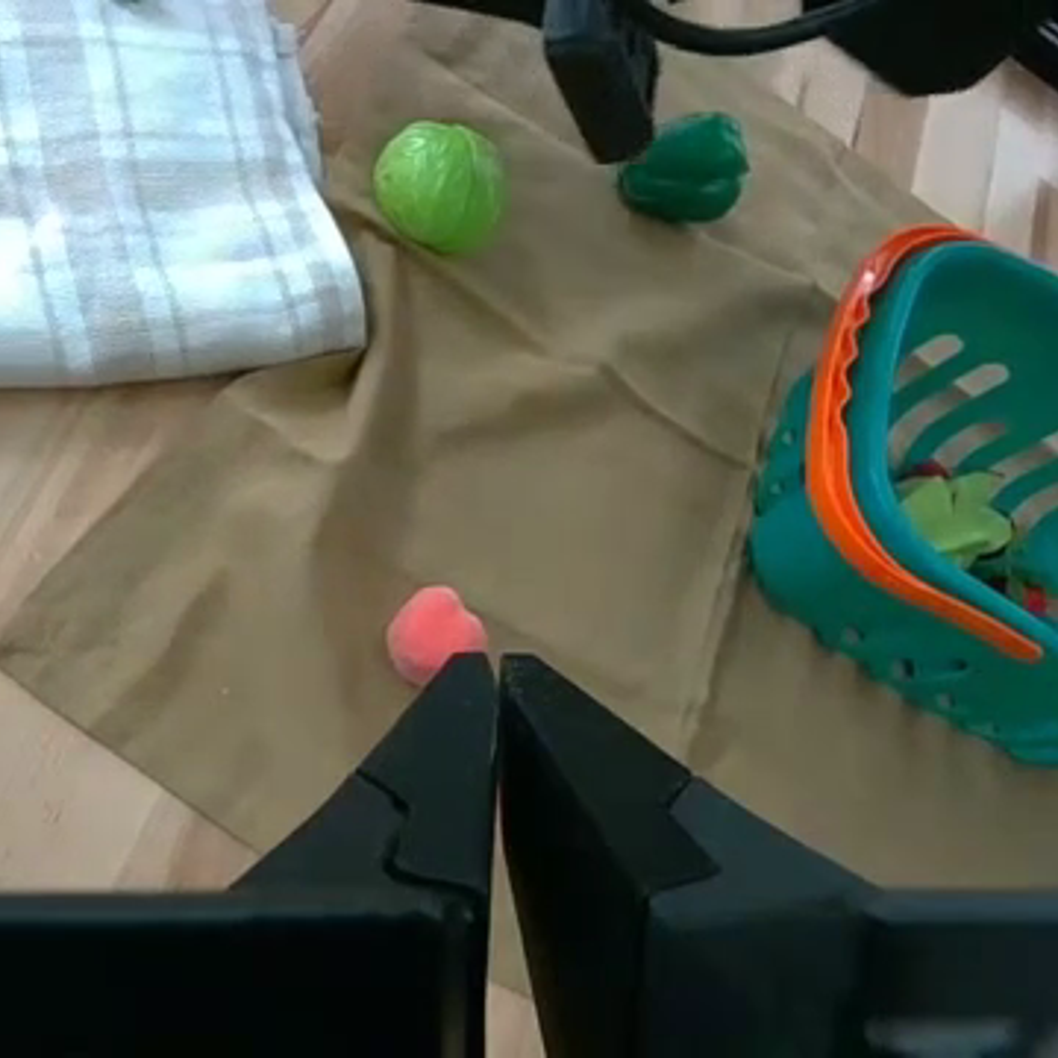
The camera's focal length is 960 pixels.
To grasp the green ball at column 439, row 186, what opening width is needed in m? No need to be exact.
0.05 m

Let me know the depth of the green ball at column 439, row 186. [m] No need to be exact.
0.36 m

